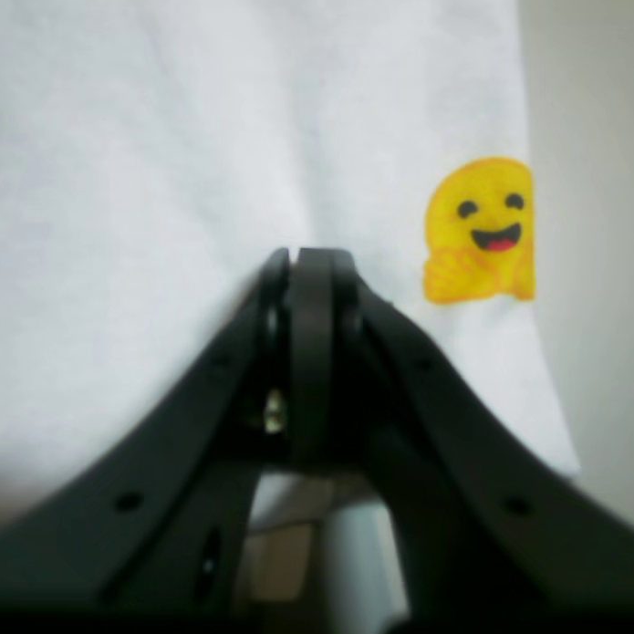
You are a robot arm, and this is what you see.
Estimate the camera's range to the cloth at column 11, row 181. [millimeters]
That's 114 mm.
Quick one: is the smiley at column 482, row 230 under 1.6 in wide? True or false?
True.
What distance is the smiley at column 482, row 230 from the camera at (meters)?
0.14 m from the camera.
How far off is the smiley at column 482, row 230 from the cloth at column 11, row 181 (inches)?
Roughly 5 in.
